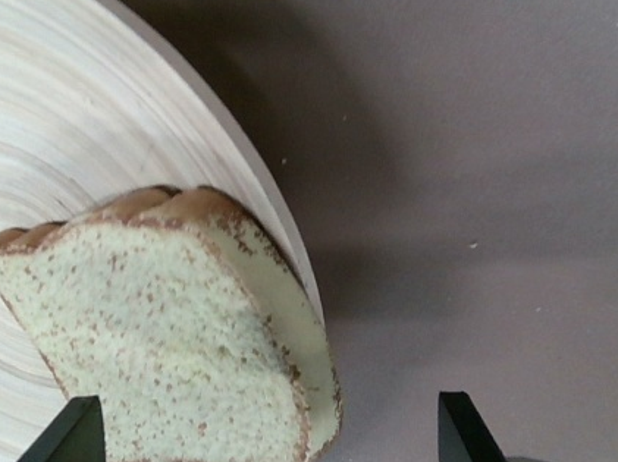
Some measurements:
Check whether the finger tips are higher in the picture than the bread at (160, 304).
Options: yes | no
no
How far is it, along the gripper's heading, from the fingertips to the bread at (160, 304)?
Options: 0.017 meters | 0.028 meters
0.017 meters
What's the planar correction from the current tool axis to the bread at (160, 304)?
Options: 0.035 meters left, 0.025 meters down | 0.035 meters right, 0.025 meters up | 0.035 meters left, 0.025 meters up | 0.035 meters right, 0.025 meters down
0.035 meters left, 0.025 meters up
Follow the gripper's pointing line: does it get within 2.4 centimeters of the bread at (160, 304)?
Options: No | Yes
No
